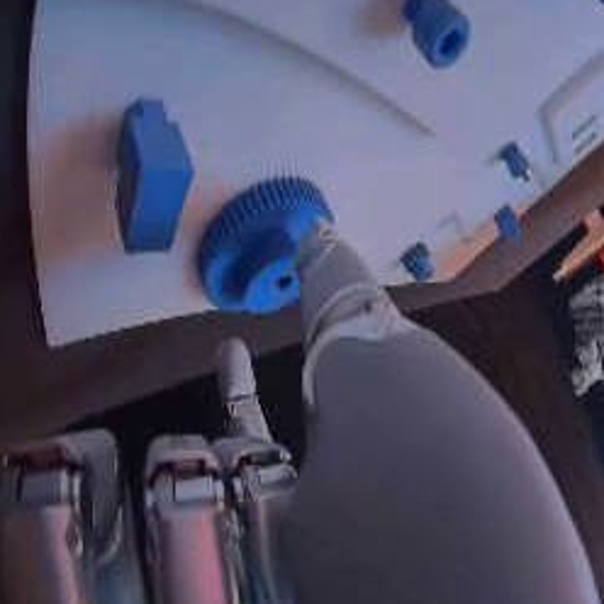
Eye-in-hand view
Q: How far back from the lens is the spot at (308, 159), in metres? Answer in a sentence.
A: The distance from the camera to the spot at (308, 159) is 0.126 m.
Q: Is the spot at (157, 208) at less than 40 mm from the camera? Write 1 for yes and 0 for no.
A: 0
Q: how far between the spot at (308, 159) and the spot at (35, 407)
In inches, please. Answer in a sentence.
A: The real-world distance between the spot at (308, 159) and the spot at (35, 407) is approximately 6.8 in.
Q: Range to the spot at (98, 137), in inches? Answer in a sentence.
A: The spot at (98, 137) appears at a camera distance of 3.0 in.
